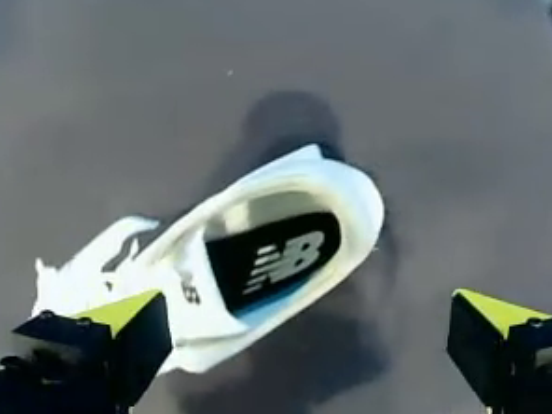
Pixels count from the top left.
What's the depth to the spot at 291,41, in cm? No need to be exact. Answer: Maybe 29cm.
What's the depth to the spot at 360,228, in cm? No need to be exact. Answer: Maybe 18cm.
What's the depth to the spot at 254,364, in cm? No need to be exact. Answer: Maybe 30cm.
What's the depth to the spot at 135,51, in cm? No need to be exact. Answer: Maybe 29cm.
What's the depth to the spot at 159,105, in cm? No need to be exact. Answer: Maybe 29cm.
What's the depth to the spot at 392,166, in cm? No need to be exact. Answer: Maybe 29cm.
